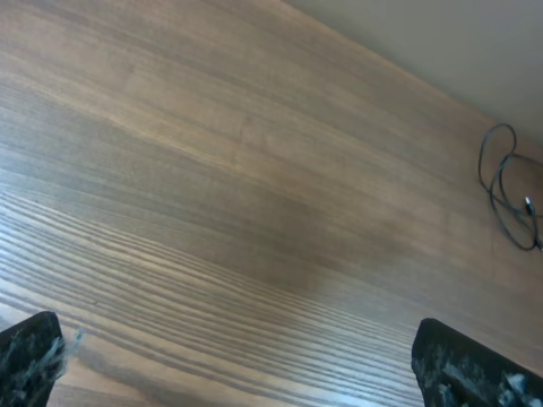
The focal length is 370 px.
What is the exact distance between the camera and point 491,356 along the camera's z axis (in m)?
0.07

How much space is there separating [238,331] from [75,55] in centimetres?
38.5

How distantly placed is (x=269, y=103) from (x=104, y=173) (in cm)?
26.5

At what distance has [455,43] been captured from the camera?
2.305 feet

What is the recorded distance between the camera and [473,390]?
7.6cm

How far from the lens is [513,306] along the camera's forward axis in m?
0.62

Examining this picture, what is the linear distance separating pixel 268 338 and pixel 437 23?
619 millimetres

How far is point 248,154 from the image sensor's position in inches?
19.52

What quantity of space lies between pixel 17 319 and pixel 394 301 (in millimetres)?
445

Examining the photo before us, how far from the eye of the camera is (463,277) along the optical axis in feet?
1.95

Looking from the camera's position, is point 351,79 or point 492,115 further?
point 492,115

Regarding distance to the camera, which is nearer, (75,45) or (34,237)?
(34,237)

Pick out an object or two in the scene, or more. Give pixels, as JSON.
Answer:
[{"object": "cables", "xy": [514, 204]}]

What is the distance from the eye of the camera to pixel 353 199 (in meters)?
0.55

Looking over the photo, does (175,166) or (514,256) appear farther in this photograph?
(514,256)

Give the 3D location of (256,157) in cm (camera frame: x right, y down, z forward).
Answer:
(-2.2, -6.2, 49.9)

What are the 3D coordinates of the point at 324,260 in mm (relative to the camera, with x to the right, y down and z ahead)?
(68, 75, 487)

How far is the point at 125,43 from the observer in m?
0.47
